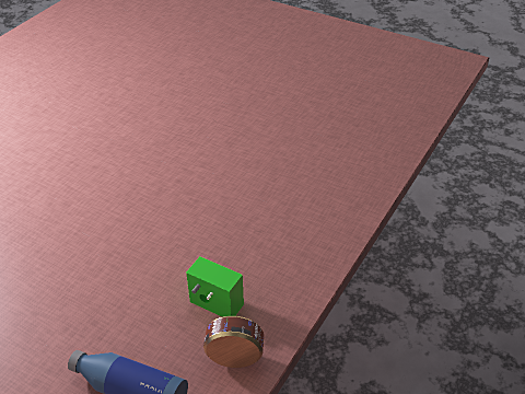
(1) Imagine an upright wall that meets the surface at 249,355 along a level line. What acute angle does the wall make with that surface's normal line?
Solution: 90 deg
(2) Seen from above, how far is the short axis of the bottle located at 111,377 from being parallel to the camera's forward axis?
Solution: 23 deg
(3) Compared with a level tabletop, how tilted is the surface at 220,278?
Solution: 0 deg
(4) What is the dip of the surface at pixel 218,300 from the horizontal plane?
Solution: 90 deg
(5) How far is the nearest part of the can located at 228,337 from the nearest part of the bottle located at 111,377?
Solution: 0.050 m
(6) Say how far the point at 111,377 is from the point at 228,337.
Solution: 0.168 m
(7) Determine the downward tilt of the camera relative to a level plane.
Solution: 42 deg
